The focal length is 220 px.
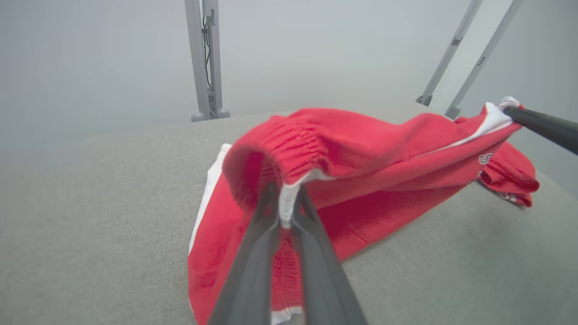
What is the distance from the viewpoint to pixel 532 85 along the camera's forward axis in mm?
742

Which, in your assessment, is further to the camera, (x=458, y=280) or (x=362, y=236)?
(x=458, y=280)

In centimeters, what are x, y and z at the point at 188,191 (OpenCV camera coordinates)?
(-11.9, 2.2, 26.2)

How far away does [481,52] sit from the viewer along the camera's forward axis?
0.862m

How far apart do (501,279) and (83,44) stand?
0.816 m

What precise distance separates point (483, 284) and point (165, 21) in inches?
28.49

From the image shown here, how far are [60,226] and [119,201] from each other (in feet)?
0.180

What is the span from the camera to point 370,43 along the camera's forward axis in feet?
2.496

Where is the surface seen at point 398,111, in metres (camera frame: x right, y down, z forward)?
(0.272, -0.151, 0.544)

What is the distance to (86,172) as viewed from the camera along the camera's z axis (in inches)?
10.68

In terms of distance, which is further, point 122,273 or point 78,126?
point 78,126

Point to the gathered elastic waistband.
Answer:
[289, 139]

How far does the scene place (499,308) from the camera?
219 millimetres

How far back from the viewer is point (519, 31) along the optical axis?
29.16 inches

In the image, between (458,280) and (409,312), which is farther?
(458,280)

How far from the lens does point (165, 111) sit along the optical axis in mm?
619

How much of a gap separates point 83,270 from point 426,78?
1.263 m

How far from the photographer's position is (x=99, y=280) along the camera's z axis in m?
0.180
